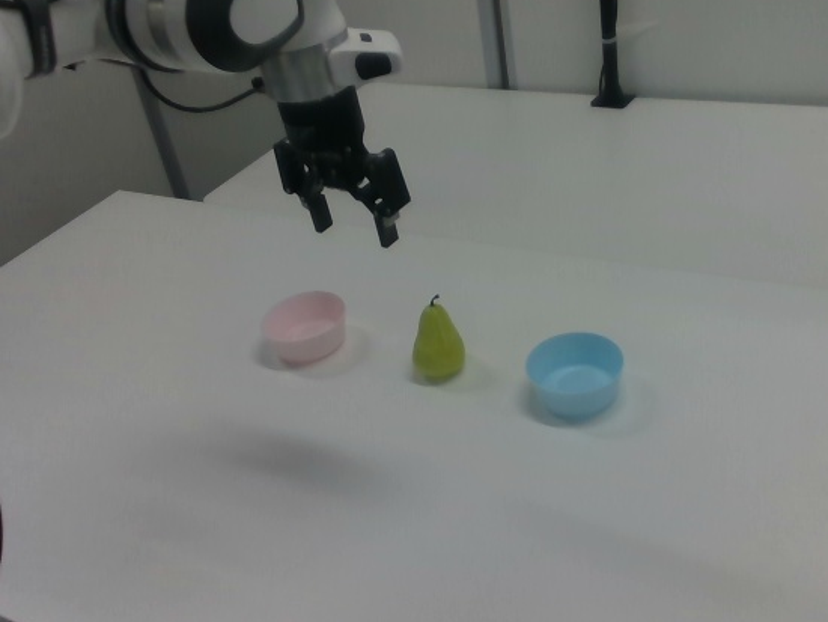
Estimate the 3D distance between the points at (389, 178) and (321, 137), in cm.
7.3
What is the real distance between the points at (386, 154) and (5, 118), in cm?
35.9
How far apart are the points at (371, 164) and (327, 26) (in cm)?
13.1
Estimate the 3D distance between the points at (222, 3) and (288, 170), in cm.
25.9
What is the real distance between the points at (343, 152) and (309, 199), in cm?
9.6
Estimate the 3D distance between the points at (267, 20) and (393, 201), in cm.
21.5
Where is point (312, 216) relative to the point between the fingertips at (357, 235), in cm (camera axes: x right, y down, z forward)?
-4.8, -2.1, 0.6
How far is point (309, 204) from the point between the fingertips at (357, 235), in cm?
6.0
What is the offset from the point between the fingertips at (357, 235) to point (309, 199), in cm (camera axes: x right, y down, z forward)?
-4.9, -3.7, -0.6
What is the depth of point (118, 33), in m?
0.75
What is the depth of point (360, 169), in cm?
88.0
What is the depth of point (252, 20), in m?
0.72
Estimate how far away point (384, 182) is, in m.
0.87
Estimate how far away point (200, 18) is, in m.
0.70
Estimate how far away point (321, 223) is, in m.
0.97
